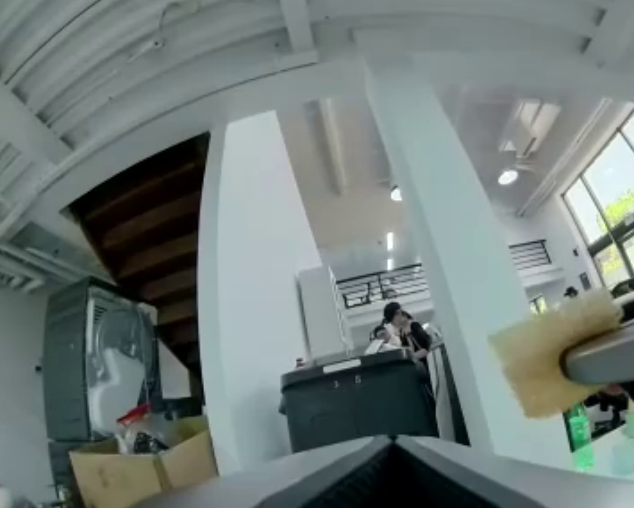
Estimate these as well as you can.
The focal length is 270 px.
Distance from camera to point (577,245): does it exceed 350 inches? No.
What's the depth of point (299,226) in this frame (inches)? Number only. 124.6
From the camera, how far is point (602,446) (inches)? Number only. 15.7
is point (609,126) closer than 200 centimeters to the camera No.
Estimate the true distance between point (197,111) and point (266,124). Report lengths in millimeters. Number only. 1267
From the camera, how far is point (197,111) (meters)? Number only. 1.469
